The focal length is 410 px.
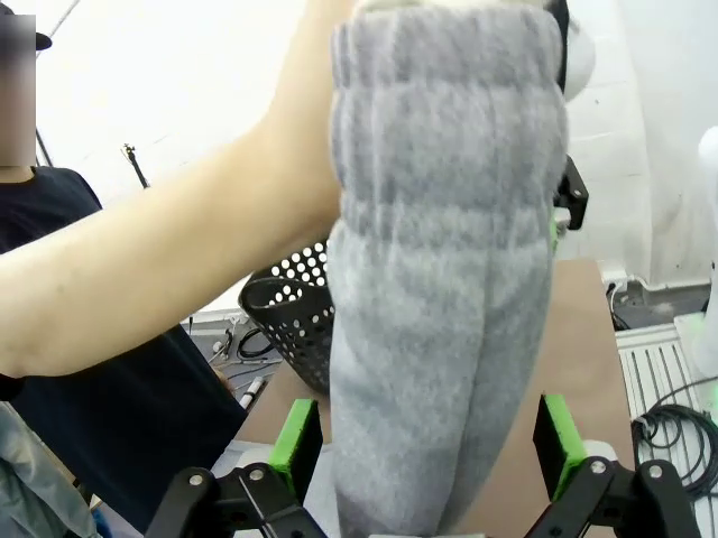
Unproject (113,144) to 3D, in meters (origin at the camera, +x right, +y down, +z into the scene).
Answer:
(-1.504, -0.801, 2.091)

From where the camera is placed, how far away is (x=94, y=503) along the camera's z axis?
1.623 metres

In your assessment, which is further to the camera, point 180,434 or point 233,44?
point 233,44

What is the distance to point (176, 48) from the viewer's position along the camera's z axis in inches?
65.28

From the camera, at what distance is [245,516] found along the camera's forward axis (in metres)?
0.088

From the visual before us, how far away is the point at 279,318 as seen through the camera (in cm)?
52.2

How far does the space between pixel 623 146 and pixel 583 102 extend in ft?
0.790

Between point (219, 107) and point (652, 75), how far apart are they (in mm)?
1919

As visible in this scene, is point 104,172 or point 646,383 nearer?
point 646,383

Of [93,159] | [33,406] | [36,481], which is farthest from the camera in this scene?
[93,159]

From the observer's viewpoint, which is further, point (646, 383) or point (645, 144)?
point (645, 144)

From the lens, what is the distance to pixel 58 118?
2.086 meters

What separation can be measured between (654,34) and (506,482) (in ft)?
5.220

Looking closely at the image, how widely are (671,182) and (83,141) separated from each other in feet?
10.725

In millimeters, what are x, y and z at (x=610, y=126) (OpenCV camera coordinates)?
(989, -580, 1299)

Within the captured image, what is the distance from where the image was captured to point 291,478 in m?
0.097

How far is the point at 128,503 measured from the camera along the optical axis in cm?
49.7

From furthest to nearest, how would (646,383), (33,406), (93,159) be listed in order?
1. (93,159)
2. (646,383)
3. (33,406)

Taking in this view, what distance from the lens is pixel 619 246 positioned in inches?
60.66

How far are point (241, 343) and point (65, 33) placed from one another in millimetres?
2304

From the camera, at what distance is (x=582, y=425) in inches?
16.65

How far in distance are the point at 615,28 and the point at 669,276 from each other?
114.3 centimetres

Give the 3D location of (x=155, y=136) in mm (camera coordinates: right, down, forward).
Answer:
(-1133, -770, 1980)
